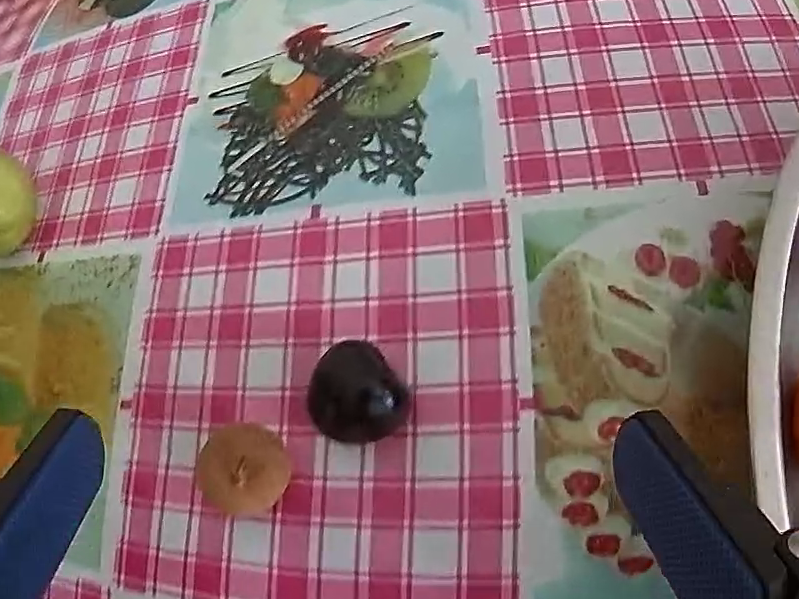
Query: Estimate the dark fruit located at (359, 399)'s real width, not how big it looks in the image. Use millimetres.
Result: 25 mm, roughly.
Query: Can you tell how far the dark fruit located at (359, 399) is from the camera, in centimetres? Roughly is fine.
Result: I'd estimate 15 cm.
